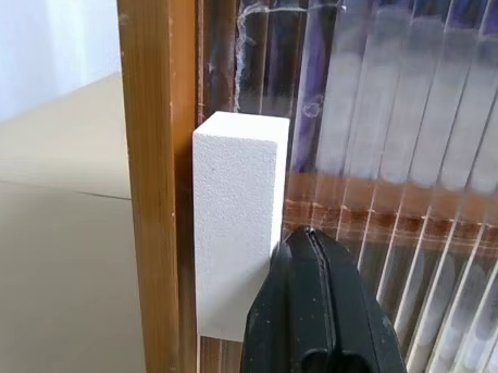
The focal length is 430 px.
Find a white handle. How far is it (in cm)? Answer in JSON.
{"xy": [239, 223], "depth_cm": 9.2}
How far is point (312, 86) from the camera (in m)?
0.099
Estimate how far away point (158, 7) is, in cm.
7.9
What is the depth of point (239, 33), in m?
0.096
